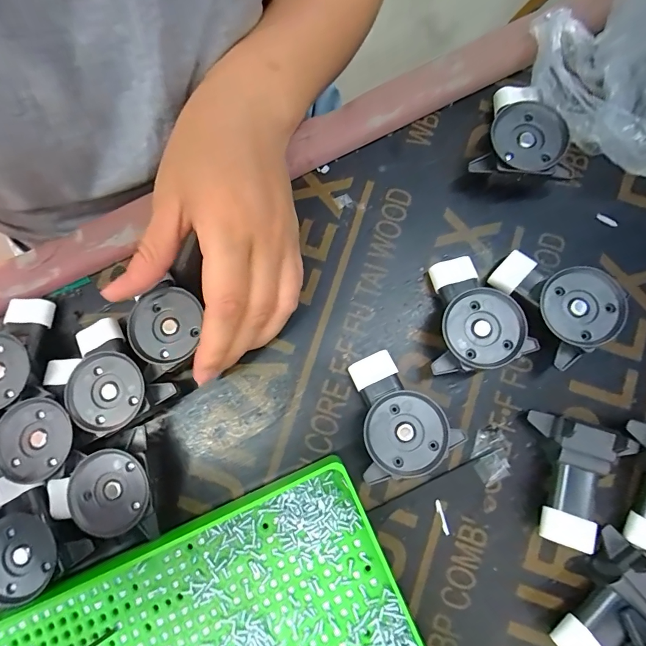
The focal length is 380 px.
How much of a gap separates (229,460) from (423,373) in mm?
126

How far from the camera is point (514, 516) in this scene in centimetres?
21.4

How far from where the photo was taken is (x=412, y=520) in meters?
0.214

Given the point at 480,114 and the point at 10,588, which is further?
the point at 480,114

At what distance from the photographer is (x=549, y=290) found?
0.672 ft

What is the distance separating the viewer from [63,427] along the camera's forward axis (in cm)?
20.1

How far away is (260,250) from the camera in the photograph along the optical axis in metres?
0.187

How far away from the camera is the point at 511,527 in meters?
0.213

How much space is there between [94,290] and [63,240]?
0.115 feet

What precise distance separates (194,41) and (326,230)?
12.0cm

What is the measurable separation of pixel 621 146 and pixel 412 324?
0.149m

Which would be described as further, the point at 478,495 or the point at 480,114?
the point at 480,114

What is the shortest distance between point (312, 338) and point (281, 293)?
0.042m

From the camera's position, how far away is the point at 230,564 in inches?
7.90

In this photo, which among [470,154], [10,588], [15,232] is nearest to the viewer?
[10,588]

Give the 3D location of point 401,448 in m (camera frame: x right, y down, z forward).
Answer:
(0.041, 0.065, 0.195)

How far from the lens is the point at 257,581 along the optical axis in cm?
20.0

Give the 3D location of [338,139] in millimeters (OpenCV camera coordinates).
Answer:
(10, -117, 244)

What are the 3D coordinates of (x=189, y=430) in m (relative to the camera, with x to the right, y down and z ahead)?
(-0.080, 0.065, 0.226)

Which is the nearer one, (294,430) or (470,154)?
(294,430)

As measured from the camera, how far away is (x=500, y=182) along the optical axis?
0.760ft

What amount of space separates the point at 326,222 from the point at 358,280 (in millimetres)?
43

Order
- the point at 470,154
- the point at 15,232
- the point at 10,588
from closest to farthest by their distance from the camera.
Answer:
the point at 10,588
the point at 470,154
the point at 15,232
